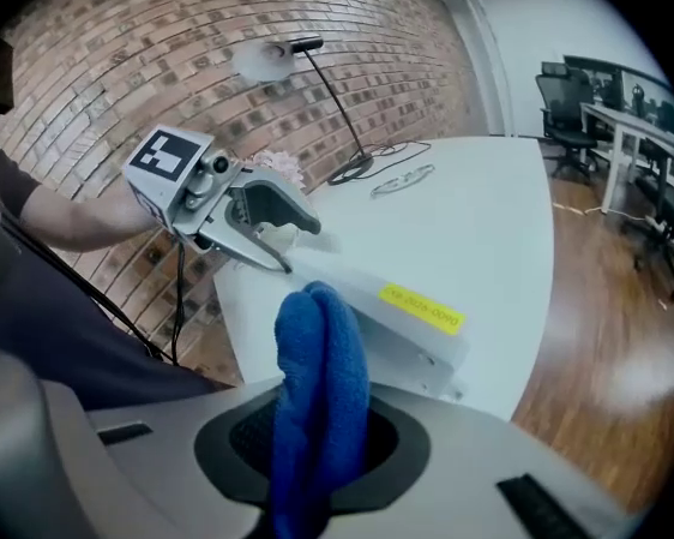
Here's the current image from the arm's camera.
I'd like to know which is nearer the camera: the spot at pixel [275, 228] or the spot at pixel [192, 153].
Answer: The spot at pixel [192, 153]
Which would the camera see as farther away: the spot at pixel [407, 271] or the spot at pixel [344, 172]?
Answer: The spot at pixel [344, 172]
From the camera, how far is the spot at pixel [401, 253]? Use mm. No need to be exact. Spell it out.
Answer: Two hundred fourteen millimetres
